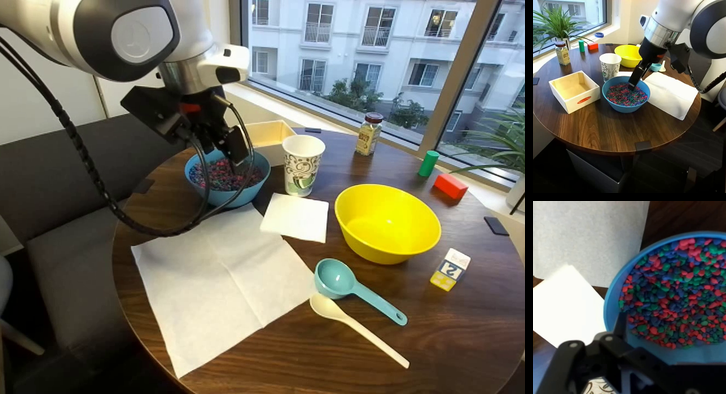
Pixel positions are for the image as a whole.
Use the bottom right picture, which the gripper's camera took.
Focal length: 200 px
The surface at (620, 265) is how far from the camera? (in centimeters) 23.4 centimeters from the camera.
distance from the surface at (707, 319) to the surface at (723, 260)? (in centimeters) It comes to 8.6 centimeters.
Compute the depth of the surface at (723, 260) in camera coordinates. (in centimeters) It's about 17.5 centimeters away.
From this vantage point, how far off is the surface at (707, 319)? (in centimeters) Its depth is about 23.5 centimeters.
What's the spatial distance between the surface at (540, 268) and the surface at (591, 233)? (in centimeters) Best guess: 7.7 centimeters.
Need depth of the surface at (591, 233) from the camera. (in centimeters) It's 21.3 centimeters away.
